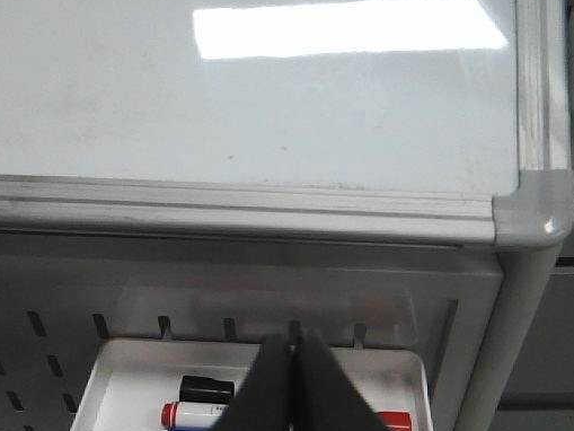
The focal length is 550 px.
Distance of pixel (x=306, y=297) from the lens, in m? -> Looks like 0.322 m.
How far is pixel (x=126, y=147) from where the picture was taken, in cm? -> The camera is 23.8 cm from pixel (x=126, y=147).
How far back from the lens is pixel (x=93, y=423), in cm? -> 33.3 cm.
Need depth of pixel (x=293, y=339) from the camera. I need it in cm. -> It's 35.2 cm away.
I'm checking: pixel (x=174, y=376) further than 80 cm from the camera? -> no
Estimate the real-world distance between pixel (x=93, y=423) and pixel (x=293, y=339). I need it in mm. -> The distance is about 130 mm.
